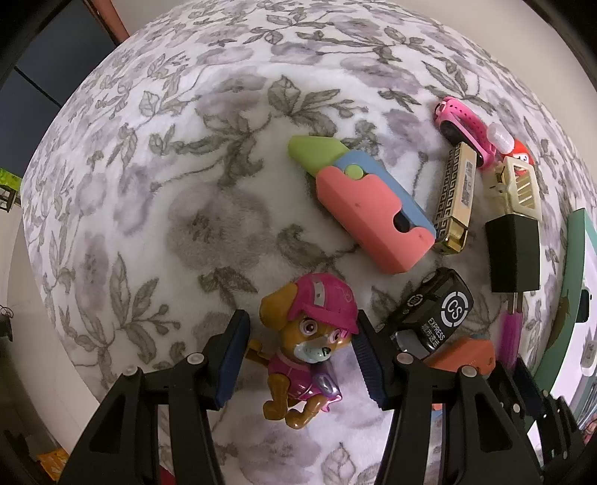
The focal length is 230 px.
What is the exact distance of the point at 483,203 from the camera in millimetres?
128

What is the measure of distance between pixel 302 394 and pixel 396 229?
0.09 m

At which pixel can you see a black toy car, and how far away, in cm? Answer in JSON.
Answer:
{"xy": [435, 312], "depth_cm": 9.7}

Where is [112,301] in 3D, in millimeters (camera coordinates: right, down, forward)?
(-145, 35, 134)

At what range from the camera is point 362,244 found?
11.8 cm

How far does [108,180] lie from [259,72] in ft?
0.55

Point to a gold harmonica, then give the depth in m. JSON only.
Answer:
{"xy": [457, 196], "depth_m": 0.110}

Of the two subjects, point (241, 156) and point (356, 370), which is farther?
point (241, 156)

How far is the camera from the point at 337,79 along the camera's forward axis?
0.15 meters

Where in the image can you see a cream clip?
(521,188)

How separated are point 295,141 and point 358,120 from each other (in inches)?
2.14

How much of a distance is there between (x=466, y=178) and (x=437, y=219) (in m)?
0.04

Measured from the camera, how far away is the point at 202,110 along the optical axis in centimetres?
15.0

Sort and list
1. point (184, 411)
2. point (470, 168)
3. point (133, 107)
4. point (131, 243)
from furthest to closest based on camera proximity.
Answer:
point (133, 107) → point (131, 243) → point (470, 168) → point (184, 411)

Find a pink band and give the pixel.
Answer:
[465, 129]

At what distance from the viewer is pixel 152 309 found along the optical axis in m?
0.13

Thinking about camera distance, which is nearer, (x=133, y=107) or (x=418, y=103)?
(x=418, y=103)

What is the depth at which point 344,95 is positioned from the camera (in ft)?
0.47

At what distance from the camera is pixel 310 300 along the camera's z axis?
0.309ft

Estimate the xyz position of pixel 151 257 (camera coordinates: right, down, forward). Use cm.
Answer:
(-10.1, 0.1, 13.6)

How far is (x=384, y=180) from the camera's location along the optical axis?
0.377 ft
